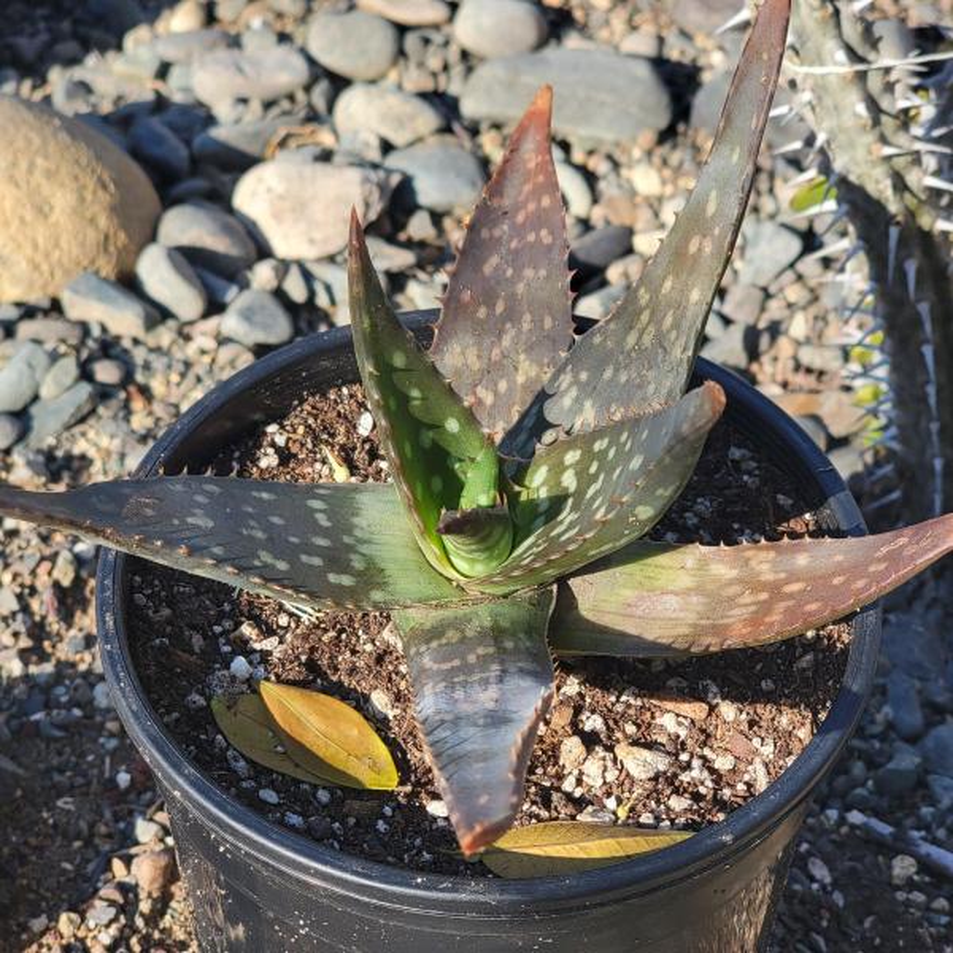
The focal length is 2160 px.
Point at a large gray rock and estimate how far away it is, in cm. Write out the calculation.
Location: (577, 92)
Opposite edges: (466, 84), (671, 100)
Size in the image = √((671 - 466)² + (100 - 84)²) = 206 px
Real size ≈ 7.6 cm
Distance from the camera = focal length × real size / size in the image = 2160 × 7.6 / 206 = 79.7 cm
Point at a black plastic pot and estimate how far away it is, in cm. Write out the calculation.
Location: (472, 912)
Opposite edges: (116, 702), (796, 829)
Size in the image = √((796 - 116)² + (829 - 702)²) = 692 px
Real size ≈ 14.2 cm
Distance from the camera = focal length × real size / size in the image = 2160 × 14.2 / 692 = 44.3 cm
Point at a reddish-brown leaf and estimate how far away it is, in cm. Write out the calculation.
Location: (510, 283)
Opposite edges: (488, 429), (545, 86)
Size in the image = √((545 - 488)² + (429 - 86)²) = 348 px
Real size ≈ 7.9 cm
Distance from the camera = focal length × real size / size in the image = 2160 × 7.9 / 348 = 49.0 cm
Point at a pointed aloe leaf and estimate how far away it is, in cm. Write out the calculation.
Location: (413, 412)
Opposite edges: (353, 215), (458, 574)
Size in the image = √((458 - 353)² + (574 - 215)²) = 374 px
Real size ≈ 7.9 cm
Distance from the camera = focal length × real size / size in the image = 2160 × 7.9 / 374 = 45.6 cm
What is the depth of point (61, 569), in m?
0.642
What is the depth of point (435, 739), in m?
0.416
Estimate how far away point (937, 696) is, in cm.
62.8
